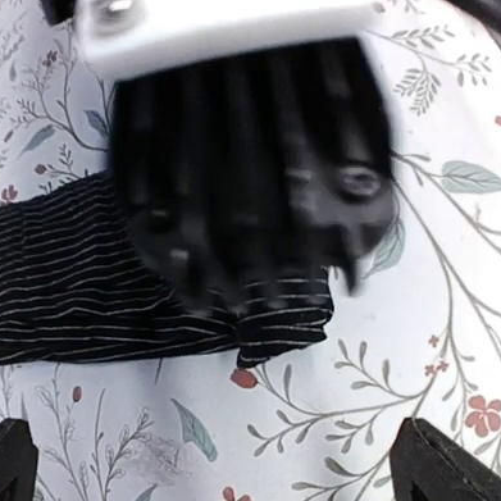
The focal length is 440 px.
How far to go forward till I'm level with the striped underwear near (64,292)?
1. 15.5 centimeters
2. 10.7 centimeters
2.
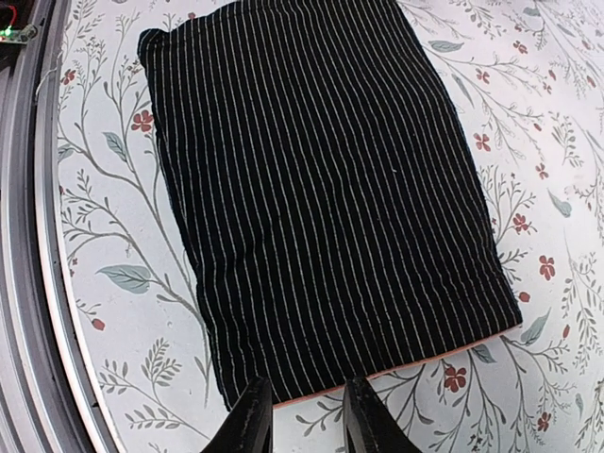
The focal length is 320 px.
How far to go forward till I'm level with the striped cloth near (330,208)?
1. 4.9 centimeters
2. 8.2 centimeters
2.
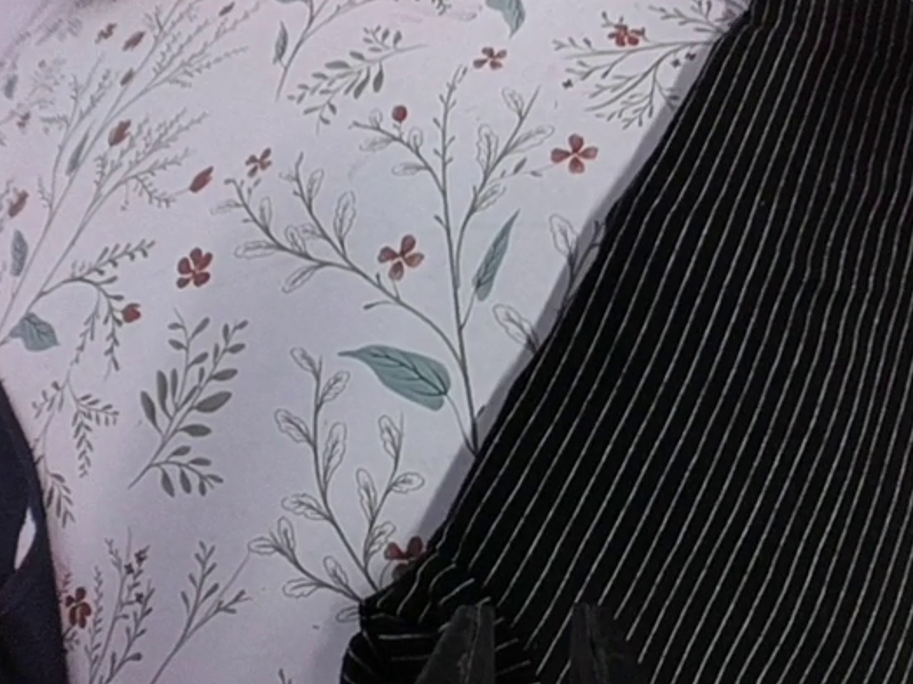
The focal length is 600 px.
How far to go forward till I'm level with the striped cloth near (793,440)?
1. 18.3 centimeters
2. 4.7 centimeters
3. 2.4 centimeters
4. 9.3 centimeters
2.
